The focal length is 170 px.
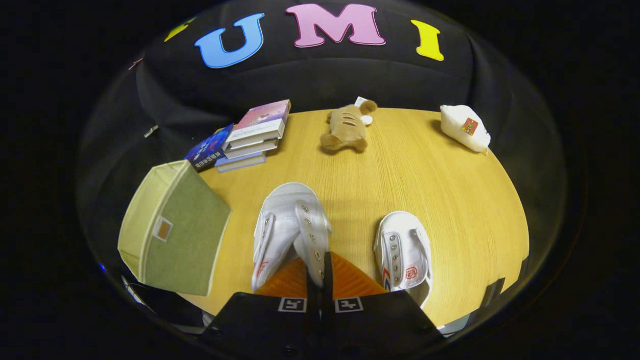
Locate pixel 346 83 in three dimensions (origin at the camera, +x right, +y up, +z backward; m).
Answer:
(0.103, 0.449, -0.566)

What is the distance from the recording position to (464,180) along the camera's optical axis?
296 mm

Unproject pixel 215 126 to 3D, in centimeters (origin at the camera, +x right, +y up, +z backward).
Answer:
(-57.4, 34.1, -75.1)

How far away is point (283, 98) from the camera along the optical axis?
0.634m

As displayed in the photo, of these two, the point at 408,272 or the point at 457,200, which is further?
the point at 457,200

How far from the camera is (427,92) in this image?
54.9 cm

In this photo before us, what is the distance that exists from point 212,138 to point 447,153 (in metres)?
0.766

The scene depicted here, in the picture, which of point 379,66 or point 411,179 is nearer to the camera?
point 411,179

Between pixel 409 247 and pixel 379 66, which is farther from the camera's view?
pixel 379 66

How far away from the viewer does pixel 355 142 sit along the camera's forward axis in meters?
0.406

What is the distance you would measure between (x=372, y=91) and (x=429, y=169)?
18.45 inches

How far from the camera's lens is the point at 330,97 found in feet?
2.062

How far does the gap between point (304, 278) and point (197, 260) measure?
271 mm

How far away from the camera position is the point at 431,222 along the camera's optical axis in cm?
25.4

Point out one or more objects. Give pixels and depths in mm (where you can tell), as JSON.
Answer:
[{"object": "green fabric storage box", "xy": [188, 233], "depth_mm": 211}, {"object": "brown plush toy", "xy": [346, 129], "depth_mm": 404}, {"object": "white pouch", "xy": [464, 127]}, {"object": "wooden table", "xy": [441, 200], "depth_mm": 280}]

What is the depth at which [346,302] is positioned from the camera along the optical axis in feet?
0.191

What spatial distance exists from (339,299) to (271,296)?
0.112 feet

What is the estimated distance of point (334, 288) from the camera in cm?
7.9
